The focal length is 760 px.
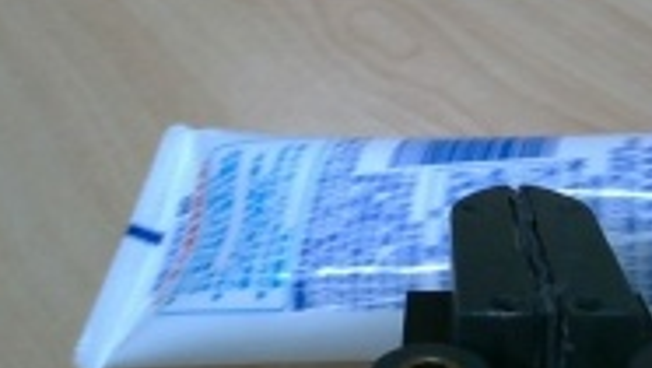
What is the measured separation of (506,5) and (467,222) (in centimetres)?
12.1

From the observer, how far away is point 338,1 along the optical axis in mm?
216

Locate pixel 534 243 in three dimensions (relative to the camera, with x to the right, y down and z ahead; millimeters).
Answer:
(25, 7, 89)

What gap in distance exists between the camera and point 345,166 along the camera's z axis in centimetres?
14.7

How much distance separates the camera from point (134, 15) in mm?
233

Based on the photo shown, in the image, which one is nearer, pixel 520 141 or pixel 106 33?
pixel 520 141

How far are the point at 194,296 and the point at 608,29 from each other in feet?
0.391

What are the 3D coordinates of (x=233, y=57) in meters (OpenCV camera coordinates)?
(-0.024, -0.034, 0.213)

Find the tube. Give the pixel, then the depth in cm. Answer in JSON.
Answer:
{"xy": [324, 236], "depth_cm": 14.0}

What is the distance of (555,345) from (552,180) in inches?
1.99

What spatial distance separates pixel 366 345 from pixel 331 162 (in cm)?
3.5

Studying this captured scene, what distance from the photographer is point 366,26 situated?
207mm

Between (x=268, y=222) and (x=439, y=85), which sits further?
(x=439, y=85)

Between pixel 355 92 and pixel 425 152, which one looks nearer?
pixel 425 152

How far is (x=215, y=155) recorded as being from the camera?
16.3 cm

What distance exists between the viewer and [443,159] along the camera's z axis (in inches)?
5.46

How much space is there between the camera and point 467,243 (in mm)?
89

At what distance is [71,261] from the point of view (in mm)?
188
